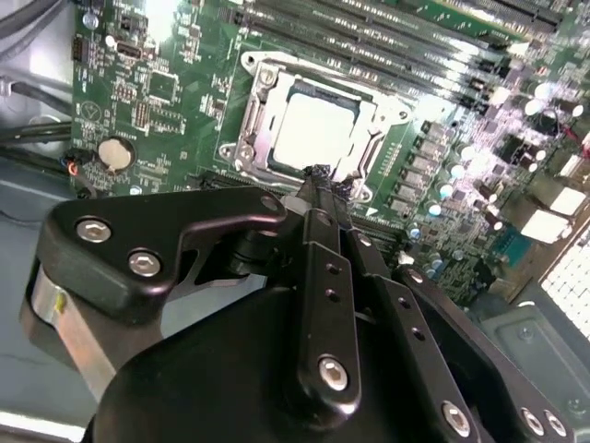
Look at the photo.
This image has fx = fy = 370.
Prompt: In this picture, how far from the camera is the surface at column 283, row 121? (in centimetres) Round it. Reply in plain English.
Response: Estimated at 21cm.

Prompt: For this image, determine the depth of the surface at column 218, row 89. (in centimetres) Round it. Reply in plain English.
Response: Estimated at 21cm.

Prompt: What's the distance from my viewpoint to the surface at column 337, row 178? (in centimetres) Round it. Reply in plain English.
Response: I'd say 23cm.

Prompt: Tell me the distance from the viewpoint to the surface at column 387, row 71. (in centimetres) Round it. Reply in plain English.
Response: The camera is 20cm from the surface at column 387, row 71.

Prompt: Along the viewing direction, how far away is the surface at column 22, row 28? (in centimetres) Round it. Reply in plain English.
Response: Close to 16cm.

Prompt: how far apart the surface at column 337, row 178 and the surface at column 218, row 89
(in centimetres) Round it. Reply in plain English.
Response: 9cm

